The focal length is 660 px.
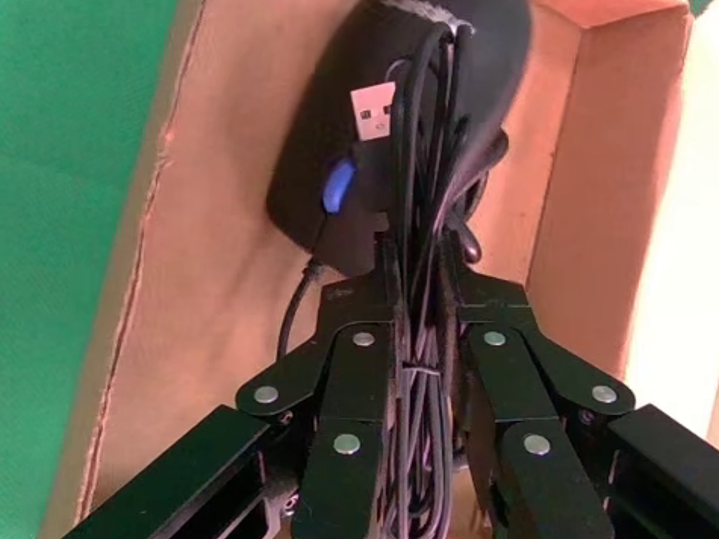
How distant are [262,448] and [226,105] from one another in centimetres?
13.2

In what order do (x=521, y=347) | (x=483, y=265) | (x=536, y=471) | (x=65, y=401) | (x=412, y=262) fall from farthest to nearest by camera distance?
(x=483, y=265)
(x=65, y=401)
(x=412, y=262)
(x=521, y=347)
(x=536, y=471)

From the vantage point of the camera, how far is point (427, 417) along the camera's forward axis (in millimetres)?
144

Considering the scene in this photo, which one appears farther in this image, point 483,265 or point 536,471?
point 483,265

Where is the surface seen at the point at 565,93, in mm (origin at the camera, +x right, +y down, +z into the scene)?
(88, -75, 275)

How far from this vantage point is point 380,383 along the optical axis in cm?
10.3

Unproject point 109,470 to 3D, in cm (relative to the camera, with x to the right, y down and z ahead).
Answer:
(-7.3, 5.9, 19.7)

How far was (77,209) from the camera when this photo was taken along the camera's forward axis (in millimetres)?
186

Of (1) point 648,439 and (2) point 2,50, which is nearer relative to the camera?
(1) point 648,439

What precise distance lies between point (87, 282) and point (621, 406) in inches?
5.85

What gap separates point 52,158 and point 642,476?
0.16m

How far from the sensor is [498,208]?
0.26 meters

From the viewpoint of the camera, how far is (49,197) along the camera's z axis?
0.18 meters

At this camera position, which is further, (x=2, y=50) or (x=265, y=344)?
(x=265, y=344)

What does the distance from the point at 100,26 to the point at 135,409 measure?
0.362ft

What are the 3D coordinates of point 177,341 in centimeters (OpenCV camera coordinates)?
(-5.5, 2.2, 20.3)

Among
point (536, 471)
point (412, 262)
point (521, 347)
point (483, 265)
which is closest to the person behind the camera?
point (536, 471)

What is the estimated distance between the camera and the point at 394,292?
0.430ft

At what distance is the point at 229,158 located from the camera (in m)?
0.20

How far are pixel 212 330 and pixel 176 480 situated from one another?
12.4 cm

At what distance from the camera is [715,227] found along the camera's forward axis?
1.090 feet

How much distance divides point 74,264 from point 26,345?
1.00 inches

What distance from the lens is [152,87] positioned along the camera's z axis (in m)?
0.19
